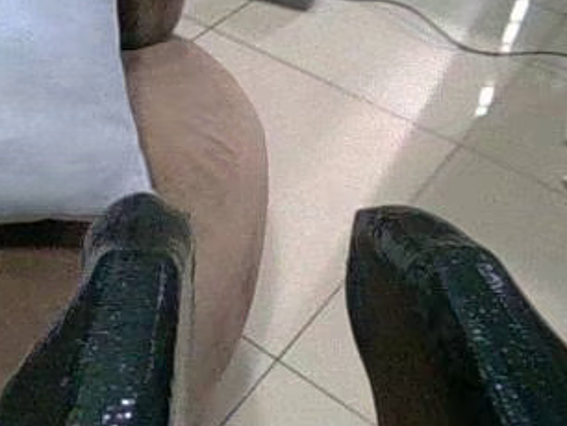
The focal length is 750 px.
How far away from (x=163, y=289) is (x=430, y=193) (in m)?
1.124

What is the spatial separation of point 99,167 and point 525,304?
0.446m

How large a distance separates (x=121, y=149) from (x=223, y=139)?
8.33 inches

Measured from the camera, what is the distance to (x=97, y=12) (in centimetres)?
57.7

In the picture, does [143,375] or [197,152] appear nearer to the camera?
[143,375]

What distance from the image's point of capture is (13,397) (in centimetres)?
6.3

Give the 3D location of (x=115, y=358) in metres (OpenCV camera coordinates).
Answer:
(-0.014, 0.012, 0.061)

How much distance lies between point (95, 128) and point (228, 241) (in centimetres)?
17.4

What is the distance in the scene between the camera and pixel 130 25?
79.5 centimetres

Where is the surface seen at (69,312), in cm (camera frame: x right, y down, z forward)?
(-2.1, 1.0, 7.2)

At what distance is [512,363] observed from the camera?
0.067 metres

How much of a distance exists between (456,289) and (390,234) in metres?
0.018

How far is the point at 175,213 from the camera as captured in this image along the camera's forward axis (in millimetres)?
96

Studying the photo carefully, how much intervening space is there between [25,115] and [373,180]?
0.755m

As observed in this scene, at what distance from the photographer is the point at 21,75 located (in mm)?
508

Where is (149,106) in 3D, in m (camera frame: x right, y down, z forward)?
(-0.134, -0.106, 0.734)

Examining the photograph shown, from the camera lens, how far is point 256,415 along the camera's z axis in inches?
35.47

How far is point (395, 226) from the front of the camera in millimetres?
91

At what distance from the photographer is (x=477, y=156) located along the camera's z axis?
122.7 cm
